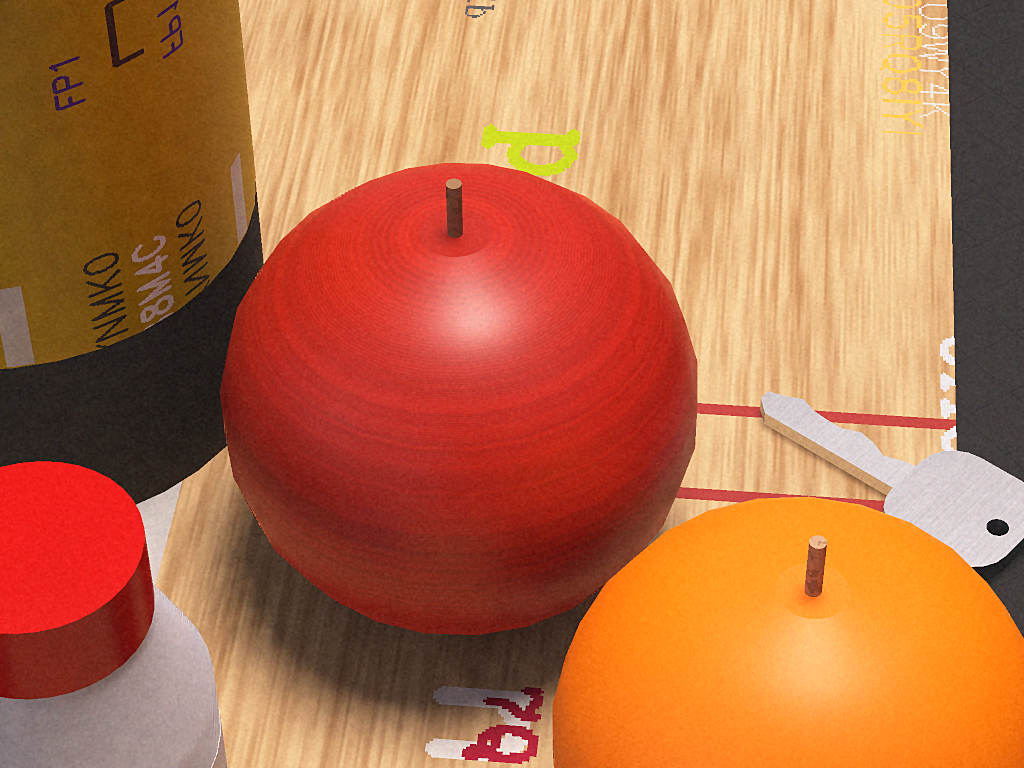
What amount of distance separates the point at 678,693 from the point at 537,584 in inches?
2.28

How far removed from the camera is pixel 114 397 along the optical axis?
0.470 metres

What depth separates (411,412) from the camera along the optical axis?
1.371 ft

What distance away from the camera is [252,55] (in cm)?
58.4

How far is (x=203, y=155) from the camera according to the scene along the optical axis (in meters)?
0.455

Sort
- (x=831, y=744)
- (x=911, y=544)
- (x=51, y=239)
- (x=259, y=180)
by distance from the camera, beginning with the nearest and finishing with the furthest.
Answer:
(x=831, y=744), (x=911, y=544), (x=51, y=239), (x=259, y=180)

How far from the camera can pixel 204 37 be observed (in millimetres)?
442

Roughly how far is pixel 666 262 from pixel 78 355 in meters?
0.130

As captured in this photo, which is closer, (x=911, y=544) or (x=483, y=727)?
(x=911, y=544)

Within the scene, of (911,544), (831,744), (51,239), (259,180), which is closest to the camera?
(831,744)

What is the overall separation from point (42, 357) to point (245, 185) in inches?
1.92

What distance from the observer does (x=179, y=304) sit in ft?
1.534

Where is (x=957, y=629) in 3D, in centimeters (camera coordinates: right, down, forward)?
(6.3, 3.5, 38.5)

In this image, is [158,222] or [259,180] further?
[259,180]

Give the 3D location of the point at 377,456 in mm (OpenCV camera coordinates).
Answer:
(-21, 11, 420)

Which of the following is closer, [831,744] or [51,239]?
[831,744]

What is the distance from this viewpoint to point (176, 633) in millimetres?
367

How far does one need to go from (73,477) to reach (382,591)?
0.086 m

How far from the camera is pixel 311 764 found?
448 mm

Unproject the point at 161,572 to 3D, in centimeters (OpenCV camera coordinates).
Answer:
(-6.2, 3.3, 47.9)

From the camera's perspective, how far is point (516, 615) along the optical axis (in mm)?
441

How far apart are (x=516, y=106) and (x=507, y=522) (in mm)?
168

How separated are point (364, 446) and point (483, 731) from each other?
61mm
